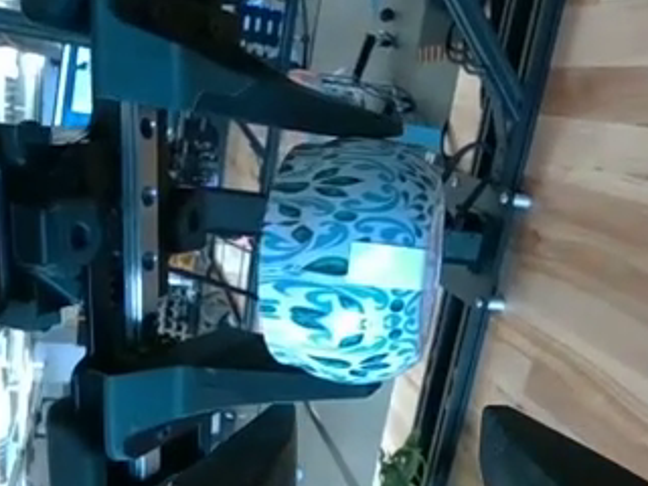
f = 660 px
<question>Is the separation between the jar and the tool tip below 0.9 inches?</question>
<answer>No.</answer>
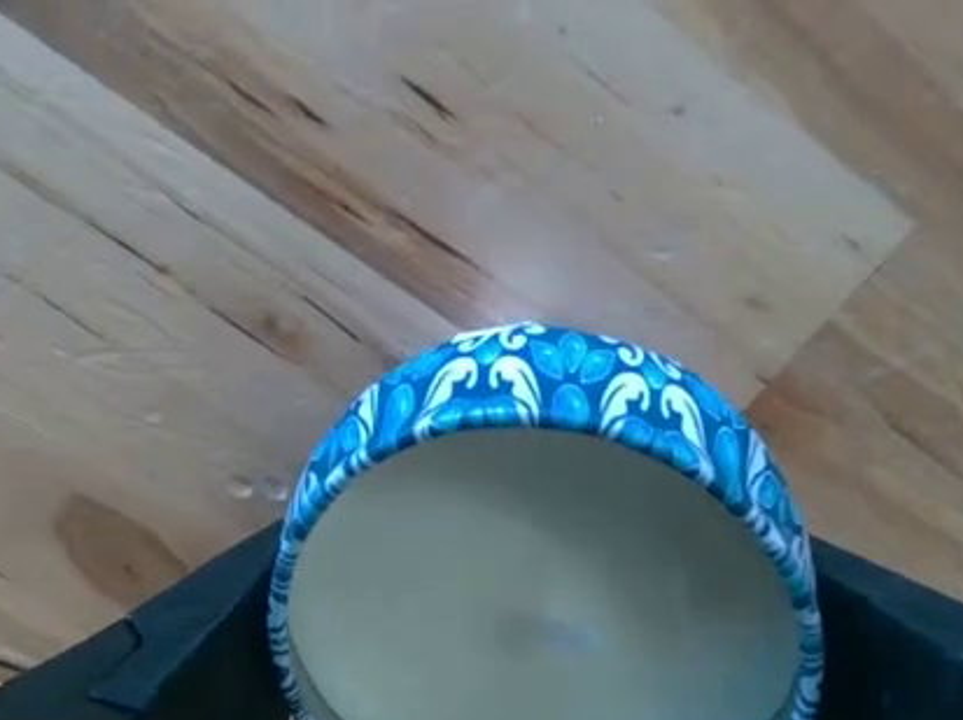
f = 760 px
<question>Is the separation between the blue-patterned bowl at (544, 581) and the tool tip below 1.3 inches?</question>
<answer>Yes.</answer>
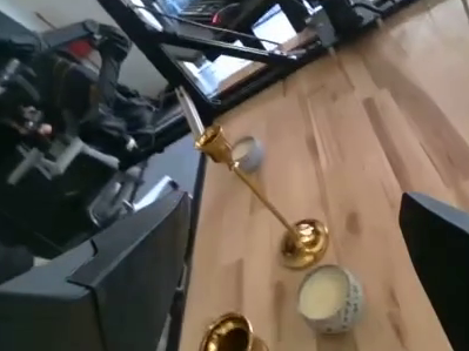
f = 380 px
<question>Is the separation between the shiny gold-brass candlestick at (305, 244) and the tool tip below 5.9 inches?</question>
<answer>No.</answer>
